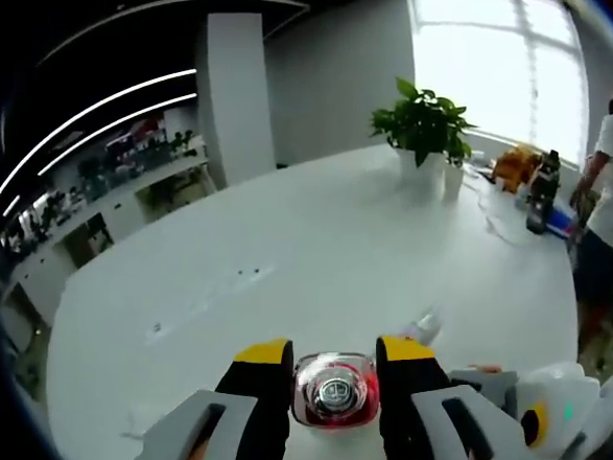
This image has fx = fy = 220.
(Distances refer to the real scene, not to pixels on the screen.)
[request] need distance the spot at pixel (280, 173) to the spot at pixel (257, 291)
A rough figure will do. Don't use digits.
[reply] Seventy-three centimetres
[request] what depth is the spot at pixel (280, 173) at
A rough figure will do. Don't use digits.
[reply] One hundred centimetres
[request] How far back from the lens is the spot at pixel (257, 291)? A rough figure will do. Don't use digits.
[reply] Thirty-seven centimetres
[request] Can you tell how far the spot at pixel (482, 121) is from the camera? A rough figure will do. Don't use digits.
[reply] One hundred thirty-three centimetres
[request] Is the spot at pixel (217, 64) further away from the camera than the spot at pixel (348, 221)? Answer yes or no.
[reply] Yes
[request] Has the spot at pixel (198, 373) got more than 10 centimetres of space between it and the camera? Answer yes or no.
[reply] Yes
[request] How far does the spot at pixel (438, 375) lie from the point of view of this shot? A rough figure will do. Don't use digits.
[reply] Six centimetres
